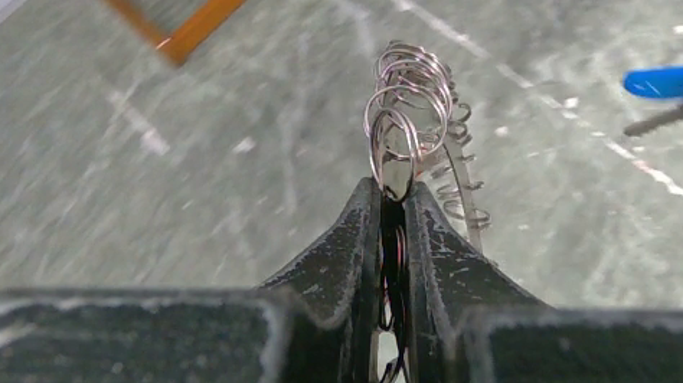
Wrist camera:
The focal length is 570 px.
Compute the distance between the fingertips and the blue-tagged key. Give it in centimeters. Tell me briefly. Something like 12.8 cm.
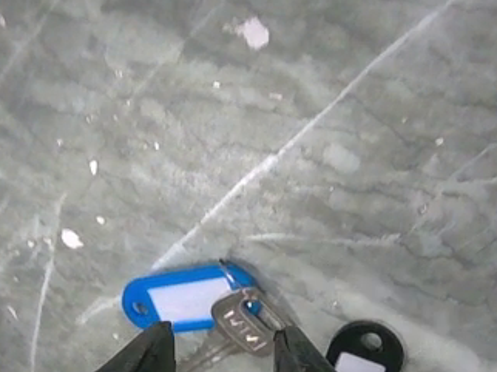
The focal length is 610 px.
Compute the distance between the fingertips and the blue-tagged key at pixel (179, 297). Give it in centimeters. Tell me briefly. Something like 5.0 cm.
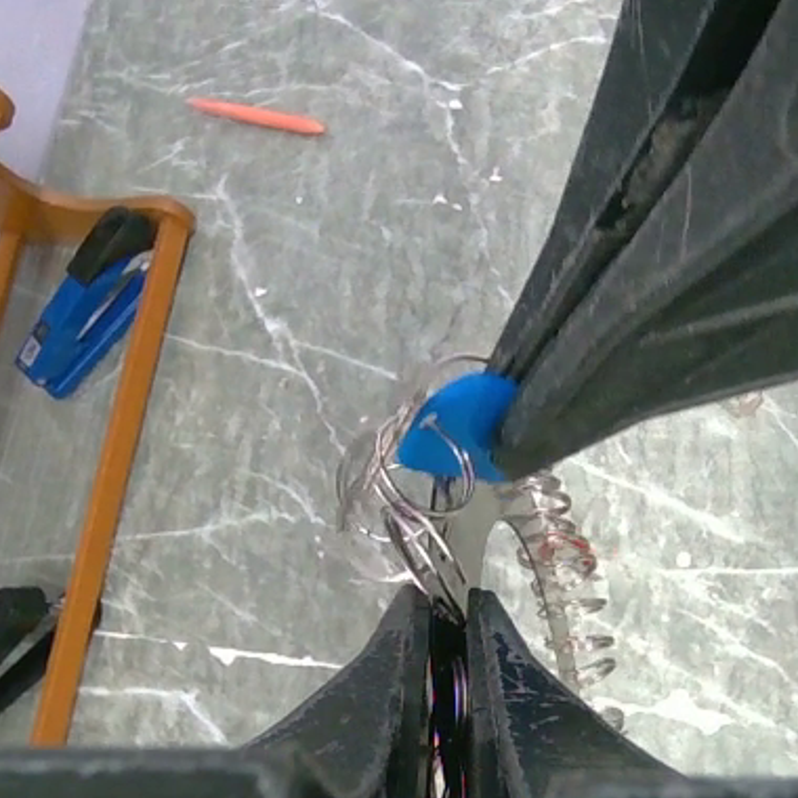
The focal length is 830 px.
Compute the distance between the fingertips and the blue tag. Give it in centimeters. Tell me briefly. Something like 3.6 cm.
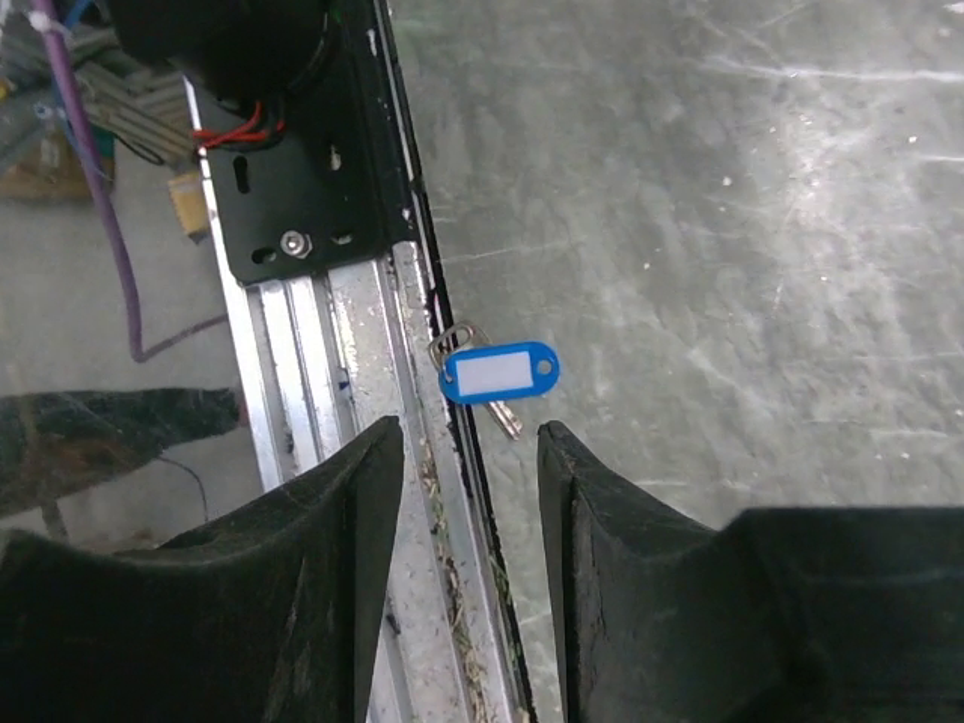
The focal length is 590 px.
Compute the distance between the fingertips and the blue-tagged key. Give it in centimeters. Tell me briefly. Something like 9.4 cm.
